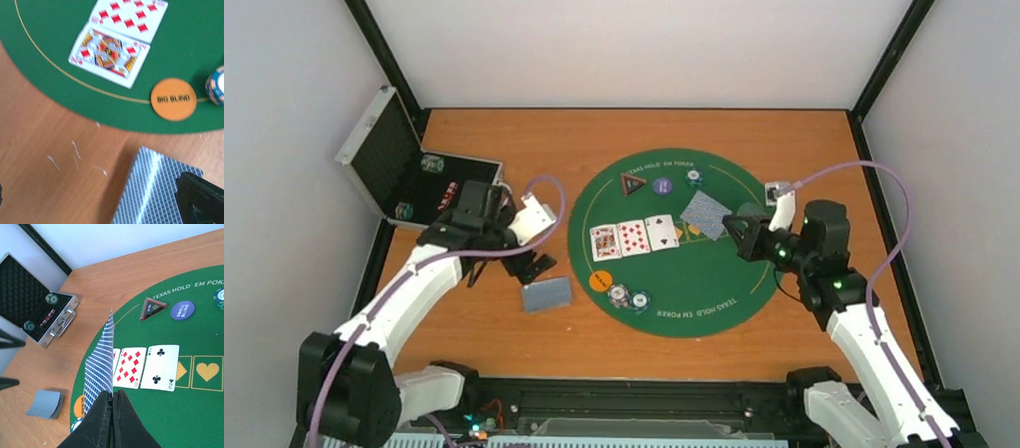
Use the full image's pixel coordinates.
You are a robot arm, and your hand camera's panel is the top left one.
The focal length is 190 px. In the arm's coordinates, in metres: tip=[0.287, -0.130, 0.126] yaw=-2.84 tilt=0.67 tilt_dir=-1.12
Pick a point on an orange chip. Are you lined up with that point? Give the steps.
Orange chip: pixel (173, 99)
Where the gripper would land if it went straight down: (99, 170)
Error right in the picture ≈ 0.084 m
Error up in the picture ≈ 0.078 m
Picture right, in the arm's axes = (cos(yaw), sin(yaw)) = (cos(-2.84), sin(-2.84)) = (-0.955, -0.297)
Picture up, in the arm's axes = (-sin(yaw), cos(yaw)) = (0.297, -0.955)
Move = error right × picture right + error up × picture up = 0.084 × (-0.955, -0.297) + 0.078 × (0.297, -0.955) = (-0.057, -0.099) m
Goal = tip + move = (0.287, -0.130) + (-0.057, -0.099) = (0.230, -0.229) m
Distance to move = √((-0.057)² + (-0.099)²) = 0.114 m
Lined up (within 0.02 m)? 0.114 ≥ 0.02, so no
